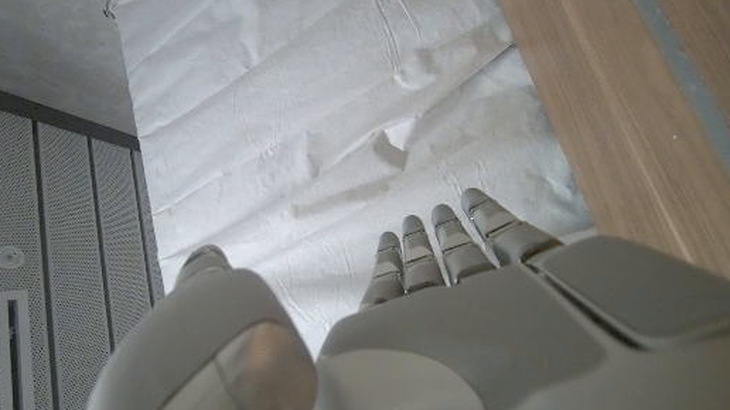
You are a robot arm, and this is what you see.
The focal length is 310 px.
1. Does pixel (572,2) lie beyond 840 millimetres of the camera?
No
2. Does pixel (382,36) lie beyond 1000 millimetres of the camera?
No
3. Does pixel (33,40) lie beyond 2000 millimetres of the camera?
No
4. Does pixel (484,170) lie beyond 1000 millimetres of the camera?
No
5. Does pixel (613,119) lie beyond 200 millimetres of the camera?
Yes
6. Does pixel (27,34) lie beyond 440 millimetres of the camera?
Yes
